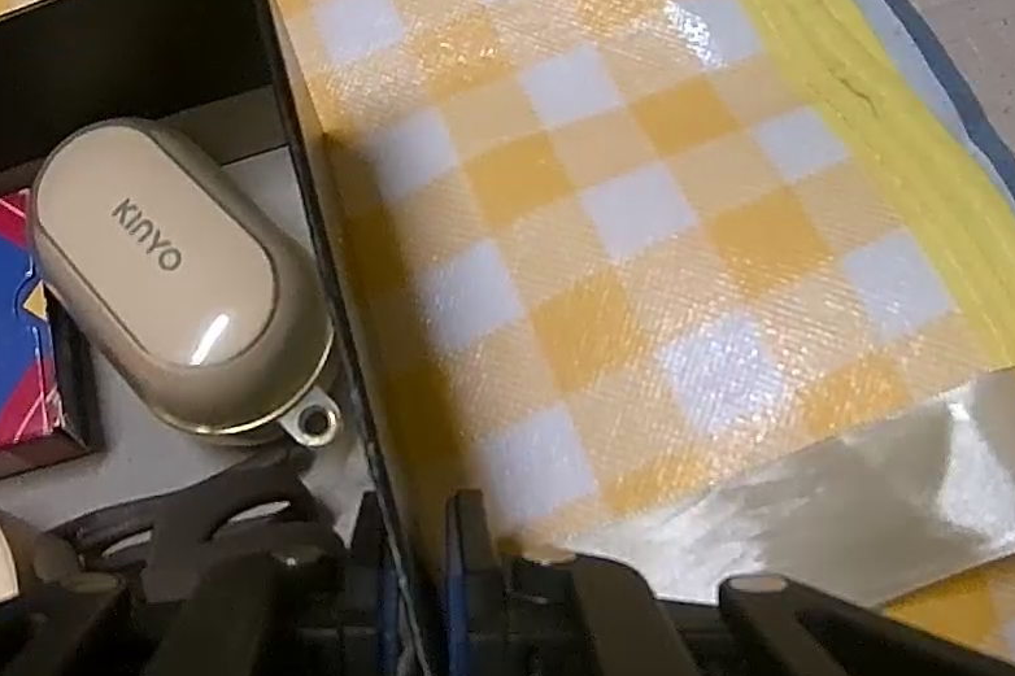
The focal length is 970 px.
**State which way the beige case at pixel (201, 302) must move sideways for it to be horizontally centred in the photo.
[a] left
[b] right**
[b] right

**Is the beige case at pixel (201, 302) more than 2.1 inches wide from edge to edge?
[a] Yes
[b] No**
[b] No

